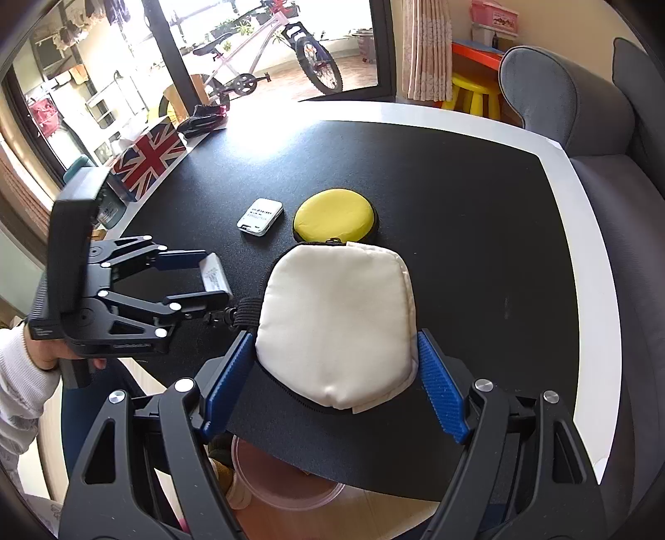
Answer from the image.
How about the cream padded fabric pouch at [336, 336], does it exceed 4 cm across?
Yes
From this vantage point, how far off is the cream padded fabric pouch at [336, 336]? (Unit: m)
Around 0.109 m.
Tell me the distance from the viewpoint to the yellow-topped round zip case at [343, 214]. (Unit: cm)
Maybe 22.1 cm.
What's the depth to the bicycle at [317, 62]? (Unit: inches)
Depth: 47.7 in.
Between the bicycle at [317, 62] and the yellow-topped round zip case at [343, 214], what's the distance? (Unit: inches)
Just about 62.7 in.
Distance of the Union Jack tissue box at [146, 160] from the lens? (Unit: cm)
The Union Jack tissue box at [146, 160] sits about 36.5 cm away.
